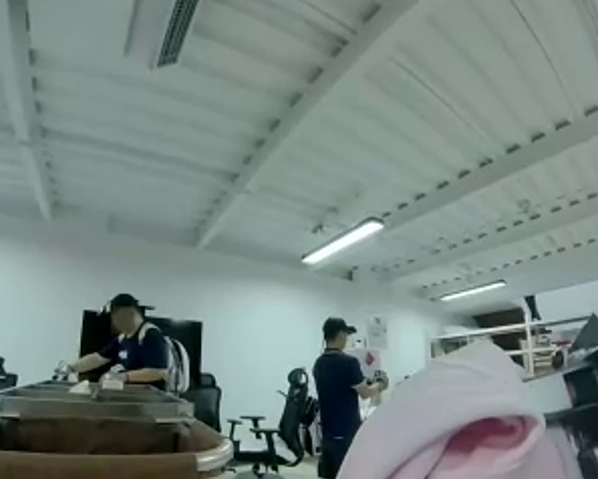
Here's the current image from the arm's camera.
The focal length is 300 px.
Okay, the spot at (192, 109) versus the spot at (89, 212): which one's closer to the camera? -> The spot at (192, 109).
Which sits in front relative to the camera, the spot at (121, 137) or the spot at (9, 421)? -> The spot at (9, 421).
The spot at (89, 212) and the spot at (156, 222): distance? -> ~0.81 m.
